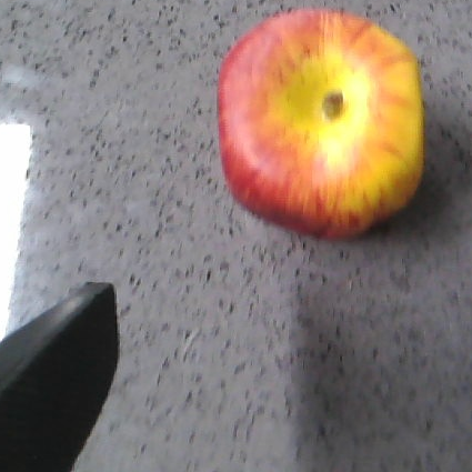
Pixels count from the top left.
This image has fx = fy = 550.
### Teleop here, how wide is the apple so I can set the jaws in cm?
5.7 cm

